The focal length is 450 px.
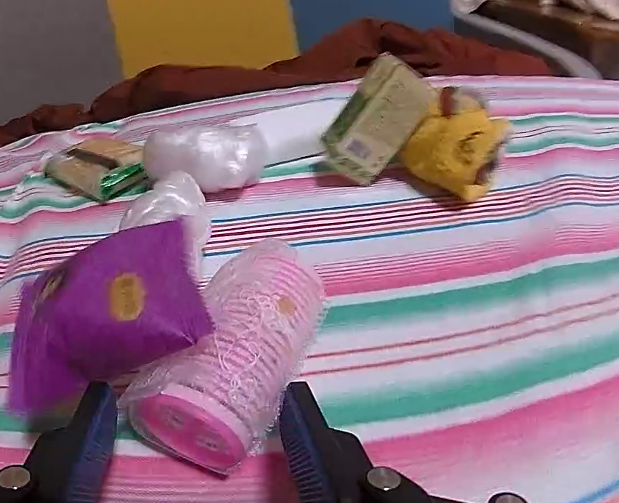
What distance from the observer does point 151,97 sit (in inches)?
17.10

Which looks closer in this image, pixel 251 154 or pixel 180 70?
pixel 251 154

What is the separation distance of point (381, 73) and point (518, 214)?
0.356 feet

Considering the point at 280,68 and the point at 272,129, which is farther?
the point at 280,68

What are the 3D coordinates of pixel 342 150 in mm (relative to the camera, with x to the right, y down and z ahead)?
(20, -57, 248)

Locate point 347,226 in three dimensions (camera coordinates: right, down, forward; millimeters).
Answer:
(20, -13, 228)

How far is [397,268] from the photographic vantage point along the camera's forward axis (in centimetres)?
19.9

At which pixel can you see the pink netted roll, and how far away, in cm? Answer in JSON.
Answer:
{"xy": [229, 355], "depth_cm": 10.6}

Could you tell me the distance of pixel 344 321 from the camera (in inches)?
6.81

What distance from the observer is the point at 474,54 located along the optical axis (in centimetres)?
61.7

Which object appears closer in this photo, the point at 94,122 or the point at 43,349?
the point at 43,349

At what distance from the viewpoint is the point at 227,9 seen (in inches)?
32.46

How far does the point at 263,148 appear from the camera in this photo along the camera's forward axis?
10.09 inches

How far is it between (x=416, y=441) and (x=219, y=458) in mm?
61

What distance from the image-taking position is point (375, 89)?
0.780ft

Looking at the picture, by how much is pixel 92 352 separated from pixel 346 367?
0.290 feet

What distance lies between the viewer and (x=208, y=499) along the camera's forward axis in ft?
0.370

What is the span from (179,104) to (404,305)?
35.8 centimetres
